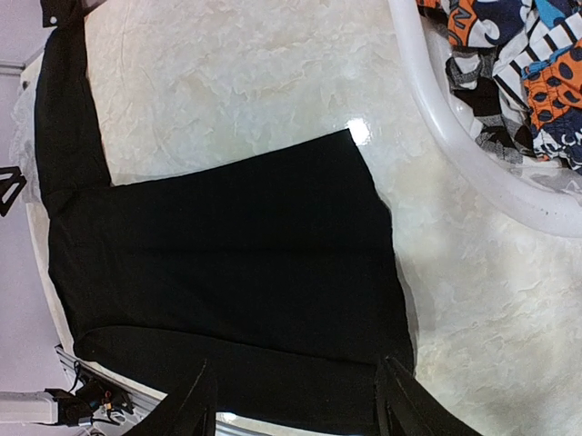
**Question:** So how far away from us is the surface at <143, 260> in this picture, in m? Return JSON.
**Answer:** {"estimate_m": 0.394}

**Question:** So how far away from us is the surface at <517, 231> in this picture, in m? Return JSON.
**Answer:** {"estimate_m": 0.239}

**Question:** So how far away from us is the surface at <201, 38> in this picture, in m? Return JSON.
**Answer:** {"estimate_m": 0.312}

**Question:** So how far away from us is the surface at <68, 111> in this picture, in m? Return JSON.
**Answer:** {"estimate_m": 0.394}

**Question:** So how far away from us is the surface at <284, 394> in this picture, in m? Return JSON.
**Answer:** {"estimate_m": 0.346}

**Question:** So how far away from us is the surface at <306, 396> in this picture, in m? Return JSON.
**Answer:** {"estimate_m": 0.333}

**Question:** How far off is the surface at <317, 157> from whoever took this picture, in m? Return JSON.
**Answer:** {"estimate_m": 0.293}

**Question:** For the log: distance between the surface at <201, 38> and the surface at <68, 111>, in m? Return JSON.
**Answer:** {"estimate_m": 0.273}

